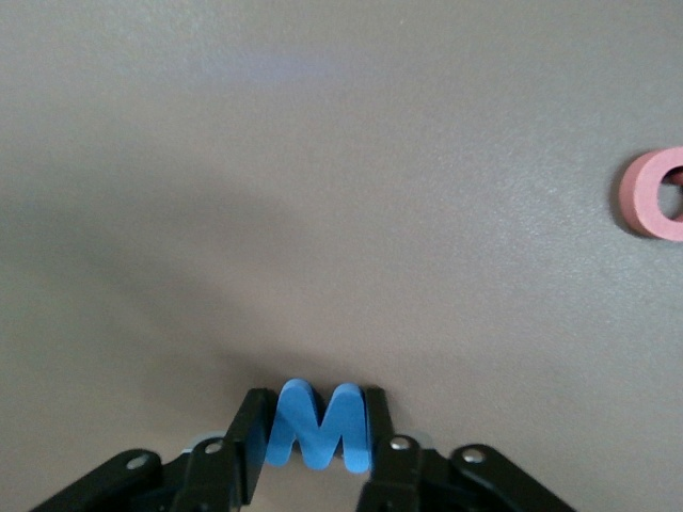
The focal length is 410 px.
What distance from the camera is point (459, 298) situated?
15.2 cm

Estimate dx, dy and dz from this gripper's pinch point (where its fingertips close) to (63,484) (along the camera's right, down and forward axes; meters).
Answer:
(-0.103, 0.032, 0.002)

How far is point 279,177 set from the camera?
5.95 inches

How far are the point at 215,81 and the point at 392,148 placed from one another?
6.9 cm

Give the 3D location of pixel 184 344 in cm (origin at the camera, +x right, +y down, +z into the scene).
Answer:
(-6.1, 3.3, 15.8)

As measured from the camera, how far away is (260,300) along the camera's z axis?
0.155 m

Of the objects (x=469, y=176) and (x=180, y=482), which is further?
(x=469, y=176)

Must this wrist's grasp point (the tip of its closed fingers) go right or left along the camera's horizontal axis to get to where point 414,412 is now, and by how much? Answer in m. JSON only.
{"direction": "right", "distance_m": 0.038}

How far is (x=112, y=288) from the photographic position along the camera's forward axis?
0.517 feet

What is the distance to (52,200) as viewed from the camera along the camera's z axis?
15.5 centimetres

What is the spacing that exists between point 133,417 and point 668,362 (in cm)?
20.5

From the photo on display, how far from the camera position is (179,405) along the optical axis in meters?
0.160

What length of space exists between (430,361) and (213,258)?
0.090 metres

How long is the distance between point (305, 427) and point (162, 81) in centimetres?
13.6

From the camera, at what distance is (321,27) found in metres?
0.146

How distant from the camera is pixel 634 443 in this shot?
0.155m

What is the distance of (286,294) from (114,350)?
0.071 meters

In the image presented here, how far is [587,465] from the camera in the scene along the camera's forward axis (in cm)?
15.6

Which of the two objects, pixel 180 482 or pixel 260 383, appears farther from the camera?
pixel 260 383

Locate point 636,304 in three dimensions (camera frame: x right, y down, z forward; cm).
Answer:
(10.7, 1.7, 15.0)

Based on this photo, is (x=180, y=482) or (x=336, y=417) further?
(x=336, y=417)

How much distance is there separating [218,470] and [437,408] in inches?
3.37

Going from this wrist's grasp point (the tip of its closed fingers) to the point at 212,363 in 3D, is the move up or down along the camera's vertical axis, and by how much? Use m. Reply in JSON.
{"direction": "up", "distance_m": 0.019}

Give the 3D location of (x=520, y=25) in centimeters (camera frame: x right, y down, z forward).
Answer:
(6.2, -8.1, 14.3)

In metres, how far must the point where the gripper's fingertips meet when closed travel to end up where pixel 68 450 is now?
0.101
